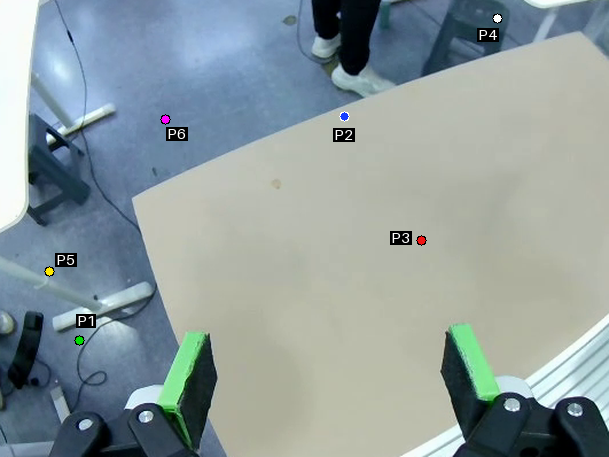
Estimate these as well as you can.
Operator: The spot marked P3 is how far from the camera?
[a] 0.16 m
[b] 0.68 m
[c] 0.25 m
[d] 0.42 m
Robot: b
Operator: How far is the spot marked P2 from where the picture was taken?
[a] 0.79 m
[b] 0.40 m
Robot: a
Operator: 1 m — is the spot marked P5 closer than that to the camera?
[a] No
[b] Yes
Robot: a
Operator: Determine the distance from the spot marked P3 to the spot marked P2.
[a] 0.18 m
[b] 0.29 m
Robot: b
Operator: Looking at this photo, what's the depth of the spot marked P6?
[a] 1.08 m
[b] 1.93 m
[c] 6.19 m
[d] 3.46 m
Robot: b
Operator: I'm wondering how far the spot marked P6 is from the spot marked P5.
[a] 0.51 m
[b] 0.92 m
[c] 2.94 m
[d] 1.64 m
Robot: b
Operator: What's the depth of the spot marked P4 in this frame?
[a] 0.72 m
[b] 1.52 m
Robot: b
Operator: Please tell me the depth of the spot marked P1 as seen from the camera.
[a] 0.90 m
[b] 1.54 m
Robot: b
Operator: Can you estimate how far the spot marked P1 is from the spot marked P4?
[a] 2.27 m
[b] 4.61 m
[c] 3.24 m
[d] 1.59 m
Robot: a
